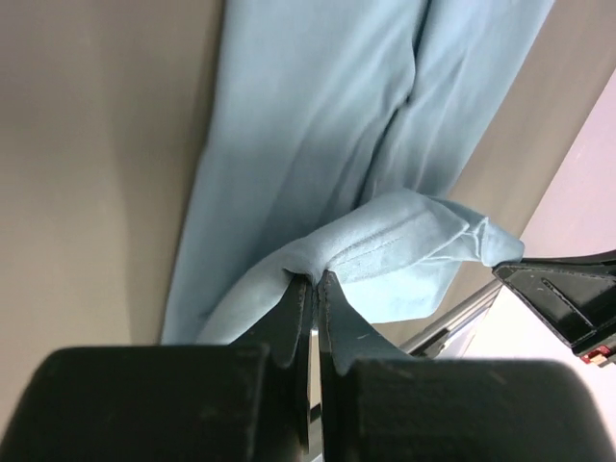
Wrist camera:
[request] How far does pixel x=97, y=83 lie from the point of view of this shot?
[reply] 13.1 centimeters
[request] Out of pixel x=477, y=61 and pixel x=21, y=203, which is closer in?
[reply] pixel x=21, y=203
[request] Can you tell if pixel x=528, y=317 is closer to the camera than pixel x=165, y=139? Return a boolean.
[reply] false
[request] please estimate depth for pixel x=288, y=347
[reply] 7.4 centimeters
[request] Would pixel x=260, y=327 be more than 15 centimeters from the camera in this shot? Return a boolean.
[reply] false
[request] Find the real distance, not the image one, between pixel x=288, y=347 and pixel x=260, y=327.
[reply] 1.6 centimeters
